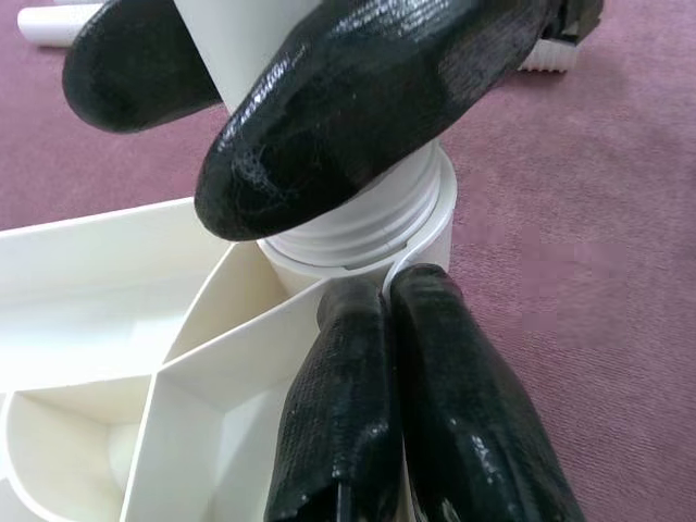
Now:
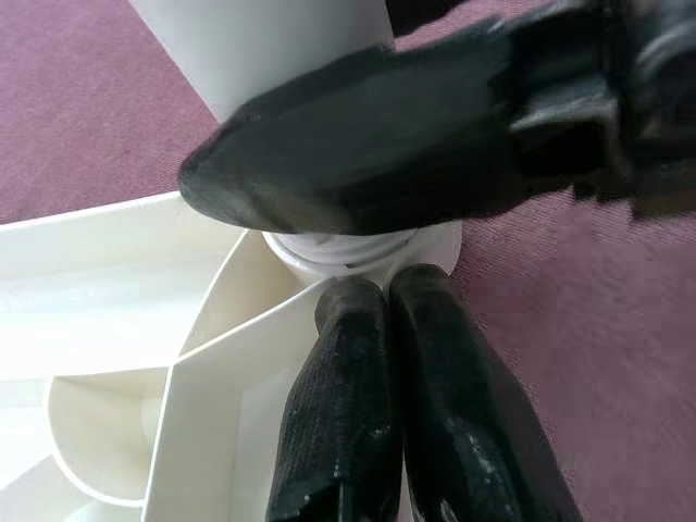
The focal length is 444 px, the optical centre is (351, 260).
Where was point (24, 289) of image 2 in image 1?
out of view
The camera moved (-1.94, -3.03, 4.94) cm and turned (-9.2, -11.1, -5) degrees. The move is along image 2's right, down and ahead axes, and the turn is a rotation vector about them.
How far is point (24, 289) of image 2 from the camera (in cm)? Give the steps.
Same point in image 1: out of view, so can't triangulate
Estimated depth ≈ 18.8 cm
